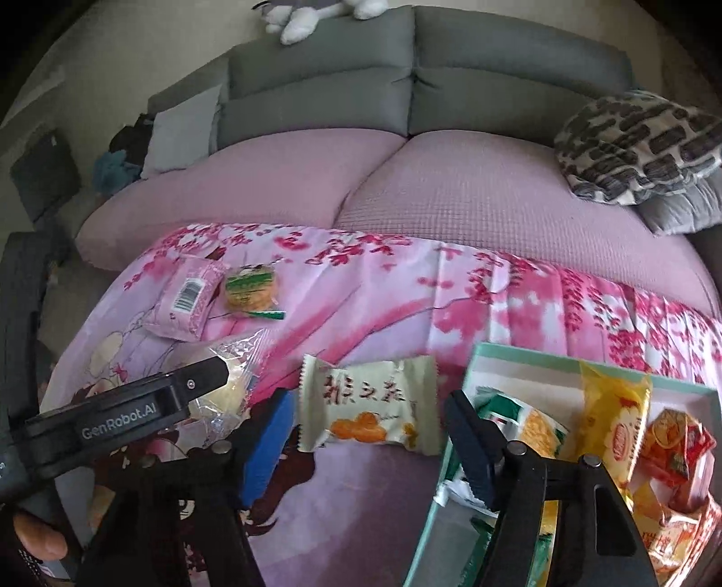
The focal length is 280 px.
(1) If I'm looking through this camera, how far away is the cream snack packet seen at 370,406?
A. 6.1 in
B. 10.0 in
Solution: A. 6.1 in
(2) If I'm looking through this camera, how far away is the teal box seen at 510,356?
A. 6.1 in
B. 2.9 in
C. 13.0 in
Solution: A. 6.1 in
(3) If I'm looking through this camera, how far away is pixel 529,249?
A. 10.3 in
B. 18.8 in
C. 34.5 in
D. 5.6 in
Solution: A. 10.3 in
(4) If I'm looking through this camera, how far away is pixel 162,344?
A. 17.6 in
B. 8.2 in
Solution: B. 8.2 in
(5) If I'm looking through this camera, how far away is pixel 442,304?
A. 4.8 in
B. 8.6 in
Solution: B. 8.6 in
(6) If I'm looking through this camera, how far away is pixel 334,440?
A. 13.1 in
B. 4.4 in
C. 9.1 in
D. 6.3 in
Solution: D. 6.3 in
